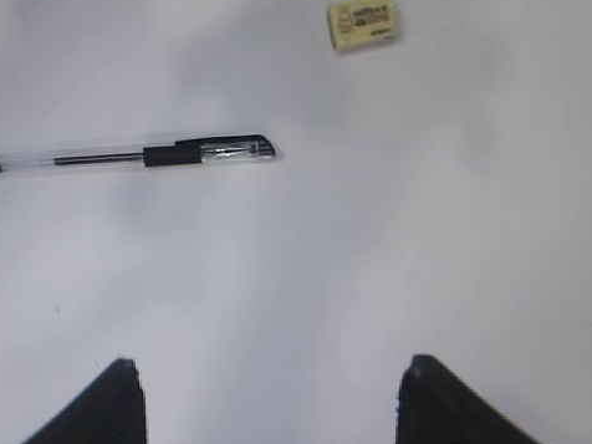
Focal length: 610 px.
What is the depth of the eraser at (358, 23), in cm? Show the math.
True span ≈ 3.6 cm
Edges: (330, 30), (398, 14)
Span in the image = √((398 − 330)² + (30 − 14)²) = 70 px
Depth = focal length × true span ÷ span in the image = 610 × 3.6 ÷ 70 = 31.4 cm
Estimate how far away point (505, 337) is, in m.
0.33
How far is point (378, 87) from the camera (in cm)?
32.7
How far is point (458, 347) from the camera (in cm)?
33.0
